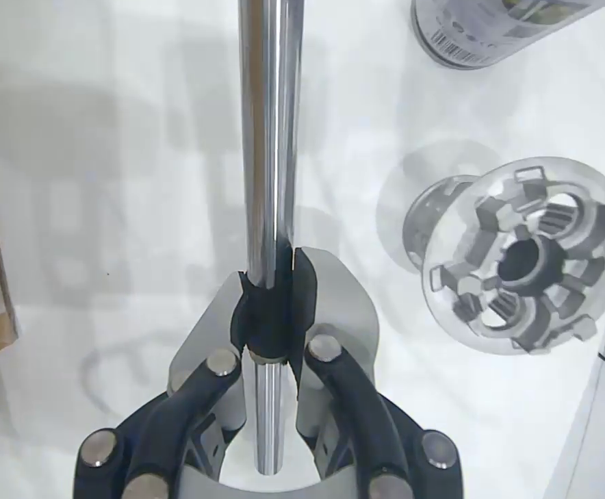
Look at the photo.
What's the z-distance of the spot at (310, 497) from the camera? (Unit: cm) 6.2 centimetres
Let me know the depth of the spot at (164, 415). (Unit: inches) 2.9 inches
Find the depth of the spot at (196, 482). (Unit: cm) 6.3 centimetres
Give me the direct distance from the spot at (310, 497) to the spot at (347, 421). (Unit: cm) 1.8 centimetres
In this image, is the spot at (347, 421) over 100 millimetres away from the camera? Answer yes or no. no
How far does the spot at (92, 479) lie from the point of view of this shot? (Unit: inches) 2.5 inches
